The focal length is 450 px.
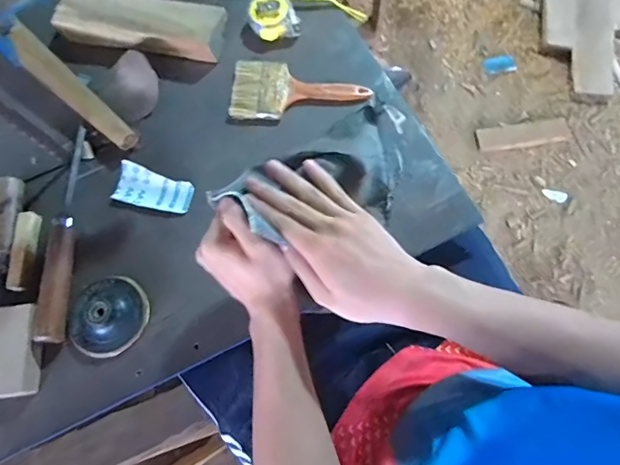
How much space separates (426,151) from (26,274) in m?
0.52

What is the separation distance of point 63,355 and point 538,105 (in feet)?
4.97

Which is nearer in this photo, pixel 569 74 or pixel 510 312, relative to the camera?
pixel 510 312

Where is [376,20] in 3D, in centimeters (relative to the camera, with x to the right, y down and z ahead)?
(23.4, -74.1, 156.4)

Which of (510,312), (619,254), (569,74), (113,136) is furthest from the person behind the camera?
(569,74)

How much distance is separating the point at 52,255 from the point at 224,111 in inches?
11.07

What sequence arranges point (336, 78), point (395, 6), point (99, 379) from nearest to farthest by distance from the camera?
point (99, 379)
point (336, 78)
point (395, 6)

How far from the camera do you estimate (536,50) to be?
154.3cm

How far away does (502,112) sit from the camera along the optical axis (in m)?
1.48

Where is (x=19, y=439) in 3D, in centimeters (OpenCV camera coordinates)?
(-32.8, 23.4, 50.6)

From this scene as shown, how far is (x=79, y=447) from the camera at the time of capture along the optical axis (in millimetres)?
1110

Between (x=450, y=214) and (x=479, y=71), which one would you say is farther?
(x=479, y=71)

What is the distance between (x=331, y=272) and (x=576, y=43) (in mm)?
1599

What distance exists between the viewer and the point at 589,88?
57.89 inches

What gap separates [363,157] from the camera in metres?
0.42

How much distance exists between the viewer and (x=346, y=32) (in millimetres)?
652

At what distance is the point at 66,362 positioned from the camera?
51.7 centimetres

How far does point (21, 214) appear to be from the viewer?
55.1 cm

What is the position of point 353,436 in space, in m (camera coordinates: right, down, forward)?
(0.044, 0.205, 0.448)

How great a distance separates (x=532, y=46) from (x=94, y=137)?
1509mm

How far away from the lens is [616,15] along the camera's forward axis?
5.019 feet

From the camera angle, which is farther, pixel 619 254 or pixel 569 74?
pixel 569 74

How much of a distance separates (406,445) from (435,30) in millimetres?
1545
